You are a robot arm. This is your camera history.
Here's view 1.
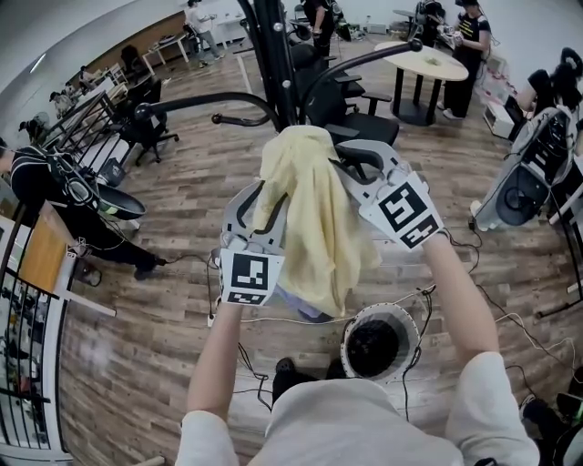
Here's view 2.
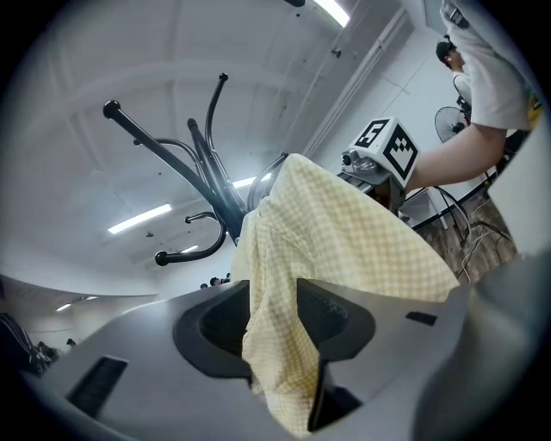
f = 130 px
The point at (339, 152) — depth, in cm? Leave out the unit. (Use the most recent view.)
264
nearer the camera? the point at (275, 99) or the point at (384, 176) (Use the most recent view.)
point at (384, 176)
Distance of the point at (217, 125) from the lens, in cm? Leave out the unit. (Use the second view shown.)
203
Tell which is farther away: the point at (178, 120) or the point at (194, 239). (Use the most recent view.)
point at (194, 239)
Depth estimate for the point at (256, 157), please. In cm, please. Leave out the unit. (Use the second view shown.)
327
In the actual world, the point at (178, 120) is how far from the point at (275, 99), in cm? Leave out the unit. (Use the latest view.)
189
